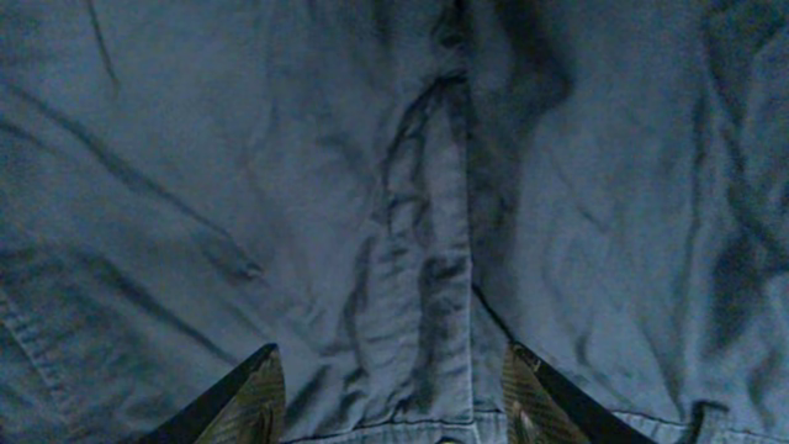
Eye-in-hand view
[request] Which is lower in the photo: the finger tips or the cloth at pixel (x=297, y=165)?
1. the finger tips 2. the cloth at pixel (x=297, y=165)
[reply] 1.
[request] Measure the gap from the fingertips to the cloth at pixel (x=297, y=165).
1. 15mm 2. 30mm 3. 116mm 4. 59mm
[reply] 3.
